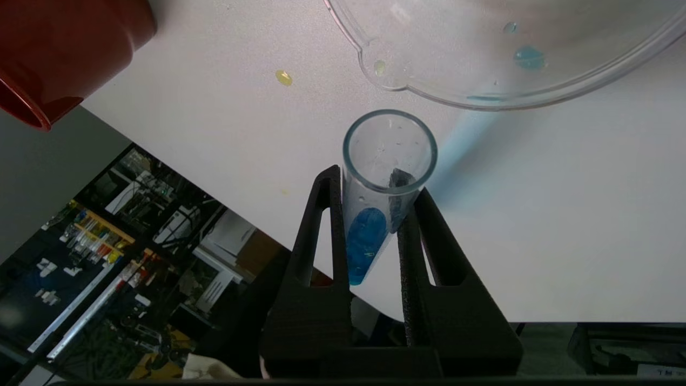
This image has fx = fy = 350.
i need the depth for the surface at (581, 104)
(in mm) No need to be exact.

130

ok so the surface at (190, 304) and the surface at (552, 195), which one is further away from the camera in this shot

surface at (190, 304)

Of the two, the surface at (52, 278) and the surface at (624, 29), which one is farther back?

surface at (52, 278)

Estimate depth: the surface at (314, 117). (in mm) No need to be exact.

218

